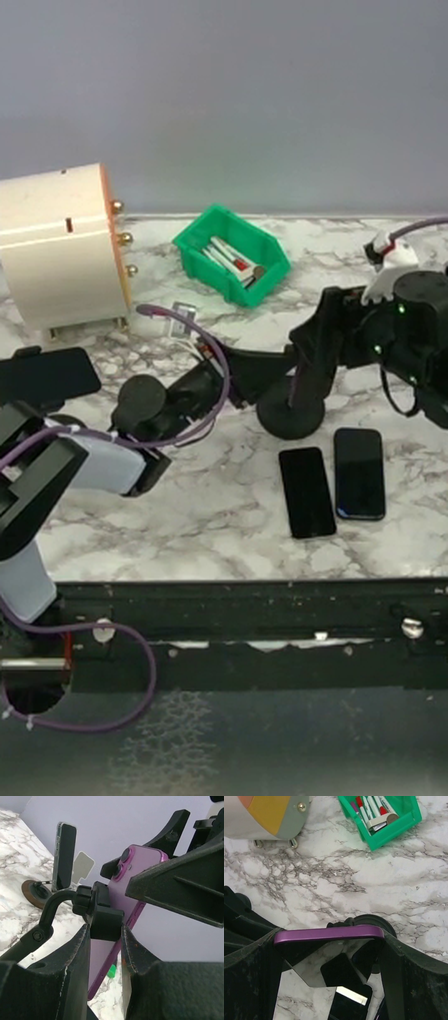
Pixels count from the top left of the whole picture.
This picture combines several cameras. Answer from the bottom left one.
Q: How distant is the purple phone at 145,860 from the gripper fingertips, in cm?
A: approximately 6.5 centimeters
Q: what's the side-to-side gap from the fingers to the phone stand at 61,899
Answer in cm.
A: left: 4.3 centimeters
